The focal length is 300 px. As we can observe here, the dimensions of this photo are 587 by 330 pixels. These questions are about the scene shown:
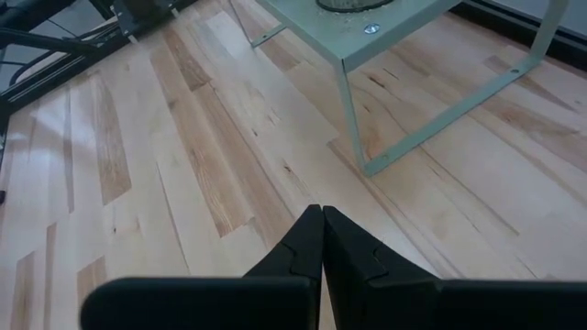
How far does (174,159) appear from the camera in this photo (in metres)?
0.40

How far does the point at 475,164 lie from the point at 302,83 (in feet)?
0.76

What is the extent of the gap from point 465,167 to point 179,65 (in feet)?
1.56

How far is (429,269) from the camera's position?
24.1 cm

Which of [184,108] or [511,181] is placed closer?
[511,181]

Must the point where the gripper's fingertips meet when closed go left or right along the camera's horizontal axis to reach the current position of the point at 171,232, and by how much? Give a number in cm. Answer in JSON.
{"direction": "left", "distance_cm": 15.1}

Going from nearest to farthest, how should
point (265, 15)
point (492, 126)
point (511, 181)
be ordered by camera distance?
point (511, 181), point (492, 126), point (265, 15)

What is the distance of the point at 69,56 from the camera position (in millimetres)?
635

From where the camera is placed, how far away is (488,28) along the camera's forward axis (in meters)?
0.36

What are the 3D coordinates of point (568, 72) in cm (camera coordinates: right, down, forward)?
(27.8, -9.5, 30.0)

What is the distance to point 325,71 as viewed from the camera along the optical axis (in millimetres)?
405

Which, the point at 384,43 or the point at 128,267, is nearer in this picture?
the point at 384,43

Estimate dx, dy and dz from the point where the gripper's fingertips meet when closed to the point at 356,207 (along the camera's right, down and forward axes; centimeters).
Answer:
(5.0, 2.1, 17.9)

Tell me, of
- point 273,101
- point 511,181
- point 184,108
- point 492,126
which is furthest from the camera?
point 184,108

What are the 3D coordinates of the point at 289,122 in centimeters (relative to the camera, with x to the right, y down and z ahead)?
(-0.6, -5.6, 37.5)

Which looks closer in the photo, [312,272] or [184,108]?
[312,272]

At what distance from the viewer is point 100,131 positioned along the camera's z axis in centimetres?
49.0

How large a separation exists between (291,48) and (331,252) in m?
0.43

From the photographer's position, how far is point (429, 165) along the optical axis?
0.29 meters

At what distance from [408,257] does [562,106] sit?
21.1cm

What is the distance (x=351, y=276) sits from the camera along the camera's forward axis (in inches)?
2.60

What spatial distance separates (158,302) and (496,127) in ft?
1.11

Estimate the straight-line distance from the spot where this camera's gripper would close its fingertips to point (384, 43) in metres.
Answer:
0.13

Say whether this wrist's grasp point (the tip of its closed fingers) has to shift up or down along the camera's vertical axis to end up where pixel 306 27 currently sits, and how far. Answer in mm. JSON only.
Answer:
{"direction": "up", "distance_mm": 119}

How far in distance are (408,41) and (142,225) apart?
1.340 feet

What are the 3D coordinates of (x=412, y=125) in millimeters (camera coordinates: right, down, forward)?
(127, -45, 320)

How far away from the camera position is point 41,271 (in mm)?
365
